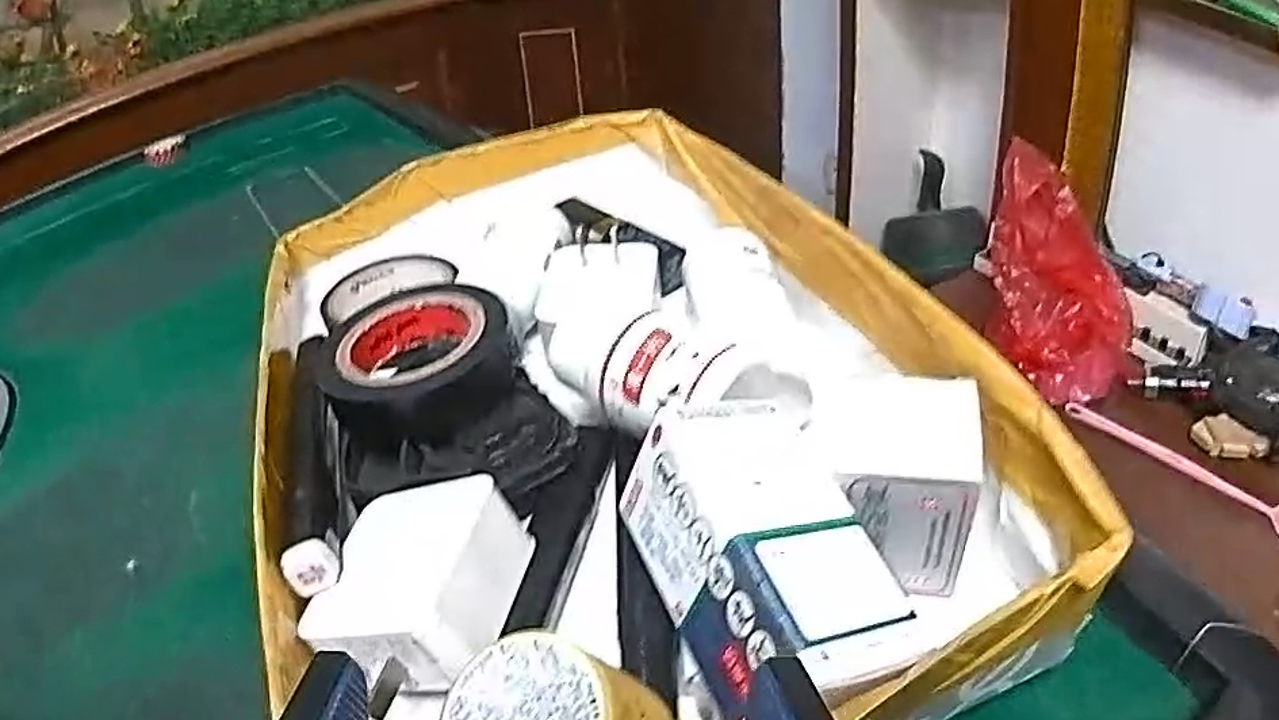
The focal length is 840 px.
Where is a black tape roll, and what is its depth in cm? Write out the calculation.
Location: (416, 367)
Opposite edges: (321, 387), (513, 347)
Apparent size = √((513 − 321)² + (387 − 347)²) = 196 px
Real size ≈ 5.7 cm
Distance from the camera = focal length × real size / apparent size = 840 × 5.7 / 196 = 24.4 cm
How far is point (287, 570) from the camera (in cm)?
19.8
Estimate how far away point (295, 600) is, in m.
0.195
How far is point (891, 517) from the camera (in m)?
0.184
